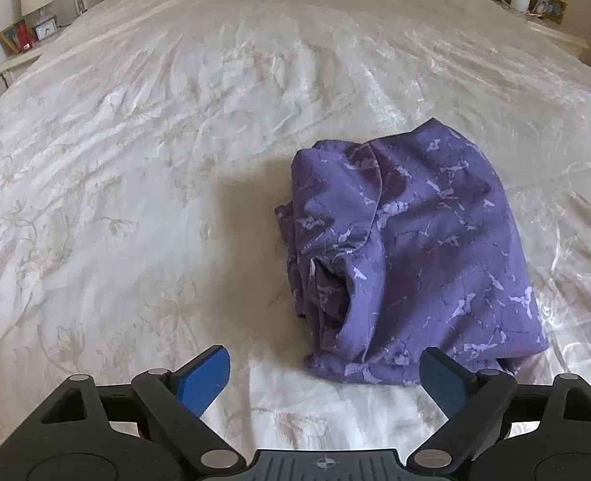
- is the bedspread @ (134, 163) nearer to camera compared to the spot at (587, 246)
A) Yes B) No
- B
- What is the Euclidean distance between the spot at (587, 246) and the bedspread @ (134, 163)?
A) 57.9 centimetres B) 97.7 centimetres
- A
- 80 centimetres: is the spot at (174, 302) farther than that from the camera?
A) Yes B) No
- B
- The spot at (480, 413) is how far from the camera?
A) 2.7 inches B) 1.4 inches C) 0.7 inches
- A
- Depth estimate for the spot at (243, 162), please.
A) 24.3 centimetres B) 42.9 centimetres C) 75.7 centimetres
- B
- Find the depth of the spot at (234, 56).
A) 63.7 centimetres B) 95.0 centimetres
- A
